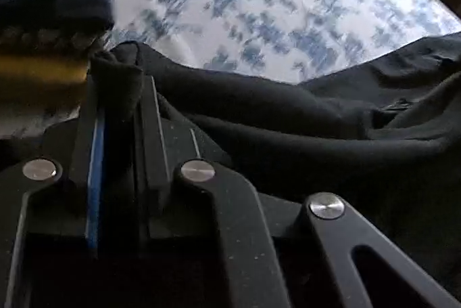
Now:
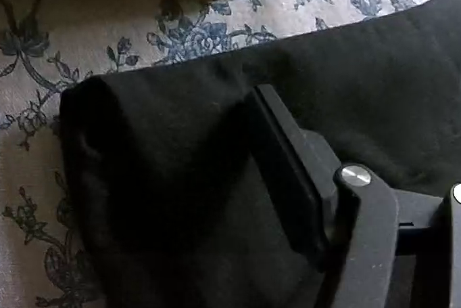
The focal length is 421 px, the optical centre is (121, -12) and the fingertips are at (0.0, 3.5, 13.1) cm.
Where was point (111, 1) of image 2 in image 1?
[19, 106]
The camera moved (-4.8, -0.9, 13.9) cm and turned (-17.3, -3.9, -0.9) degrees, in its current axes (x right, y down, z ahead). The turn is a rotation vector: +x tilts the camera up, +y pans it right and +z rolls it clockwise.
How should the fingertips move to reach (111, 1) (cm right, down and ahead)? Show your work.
Same point in image 1: (19, 106)
Lens distortion: too large to triangulate
Estimated depth: about 15.2 cm
Right of the camera = (x - centre x) * depth / focal length = (111 - 121) * 15.2 / 421 = -0.4 cm
Down from the camera = (y - centre y) * depth / focal length = (1 - (-12)) * 15.2 / 421 = 0.5 cm
Offset = (right, down, depth) - fingertips = (-0.4, 0.5, 15.2) - (0.0, 3.5, 13.1) = (-0.4, -3.0, 2.1) cm
Between the fingers? no
